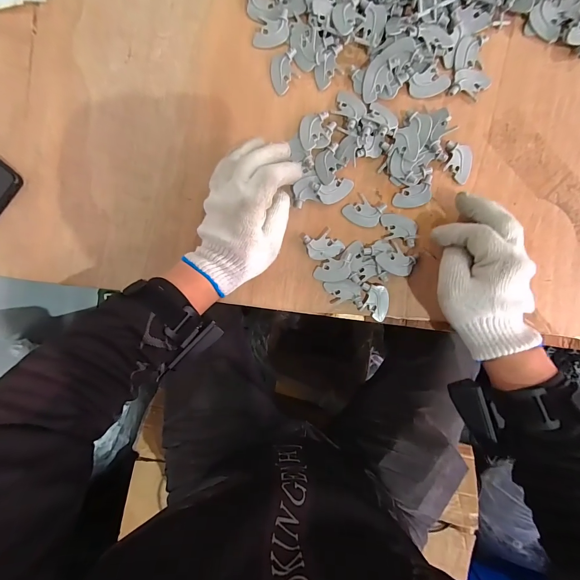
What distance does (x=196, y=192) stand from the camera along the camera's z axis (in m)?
0.39

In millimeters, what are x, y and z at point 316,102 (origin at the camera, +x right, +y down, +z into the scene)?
(32, -225, 372)

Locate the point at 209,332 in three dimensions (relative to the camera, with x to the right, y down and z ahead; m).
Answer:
(-0.092, 0.049, 0.356)

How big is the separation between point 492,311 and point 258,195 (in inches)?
9.79

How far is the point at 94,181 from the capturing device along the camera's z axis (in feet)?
1.29

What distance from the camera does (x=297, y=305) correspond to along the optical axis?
378mm

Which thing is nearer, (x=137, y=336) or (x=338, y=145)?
(x=137, y=336)

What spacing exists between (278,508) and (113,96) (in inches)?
19.38

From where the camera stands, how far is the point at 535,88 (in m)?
0.35

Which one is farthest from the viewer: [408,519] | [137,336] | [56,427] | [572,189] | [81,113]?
[408,519]

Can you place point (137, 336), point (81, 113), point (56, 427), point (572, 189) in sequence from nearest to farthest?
1. point (56, 427)
2. point (137, 336)
3. point (572, 189)
4. point (81, 113)

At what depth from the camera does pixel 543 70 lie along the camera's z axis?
35.3cm

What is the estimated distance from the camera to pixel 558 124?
0.35m

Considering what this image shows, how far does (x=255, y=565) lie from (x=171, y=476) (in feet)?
1.11

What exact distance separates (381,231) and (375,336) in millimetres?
320

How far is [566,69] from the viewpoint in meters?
0.35

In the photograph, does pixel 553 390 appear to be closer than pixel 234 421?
Yes

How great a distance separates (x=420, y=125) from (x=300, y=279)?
0.22 metres

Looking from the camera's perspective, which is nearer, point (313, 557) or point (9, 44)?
point (313, 557)

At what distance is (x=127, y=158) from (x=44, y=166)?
0.360 ft

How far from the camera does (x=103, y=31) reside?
385 mm

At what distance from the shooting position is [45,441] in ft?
0.68

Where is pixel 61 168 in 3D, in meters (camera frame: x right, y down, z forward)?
(-0.289, -0.154, 0.393)
